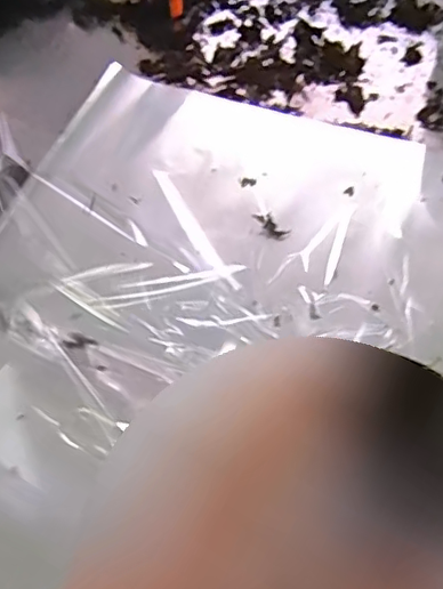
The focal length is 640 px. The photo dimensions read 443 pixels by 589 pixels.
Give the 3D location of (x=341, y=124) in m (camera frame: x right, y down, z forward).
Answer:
(0.118, -0.166, 0.628)

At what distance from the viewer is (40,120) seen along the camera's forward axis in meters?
0.654

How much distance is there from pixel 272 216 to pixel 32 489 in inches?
11.21

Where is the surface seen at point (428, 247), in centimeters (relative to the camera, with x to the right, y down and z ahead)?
(17.0, -3.9, 52.0)

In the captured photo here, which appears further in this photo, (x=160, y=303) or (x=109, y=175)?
(x=109, y=175)

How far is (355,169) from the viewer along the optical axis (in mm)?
581

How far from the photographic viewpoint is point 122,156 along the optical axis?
0.596 metres

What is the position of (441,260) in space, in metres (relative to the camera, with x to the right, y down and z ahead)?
(0.177, -0.027, 0.510)

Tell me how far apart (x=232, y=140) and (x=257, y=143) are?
2.4cm

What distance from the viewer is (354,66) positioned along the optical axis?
67.1cm

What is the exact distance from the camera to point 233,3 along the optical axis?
748mm

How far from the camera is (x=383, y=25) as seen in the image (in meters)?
0.712

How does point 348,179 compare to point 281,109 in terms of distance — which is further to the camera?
point 281,109

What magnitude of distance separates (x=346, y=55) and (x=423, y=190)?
0.669 ft

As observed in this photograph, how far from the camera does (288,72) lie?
67.7 cm

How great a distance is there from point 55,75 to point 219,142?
0.716 ft

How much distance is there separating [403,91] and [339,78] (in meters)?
0.067

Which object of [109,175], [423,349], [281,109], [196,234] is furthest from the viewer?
[281,109]

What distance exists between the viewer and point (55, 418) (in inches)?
17.73

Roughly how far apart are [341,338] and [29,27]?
58.6 centimetres

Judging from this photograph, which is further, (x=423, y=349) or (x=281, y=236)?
(x=281, y=236)

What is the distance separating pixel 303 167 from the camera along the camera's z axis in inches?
23.06

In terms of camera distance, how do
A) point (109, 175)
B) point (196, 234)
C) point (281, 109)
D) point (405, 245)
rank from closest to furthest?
point (196, 234) → point (405, 245) → point (109, 175) → point (281, 109)
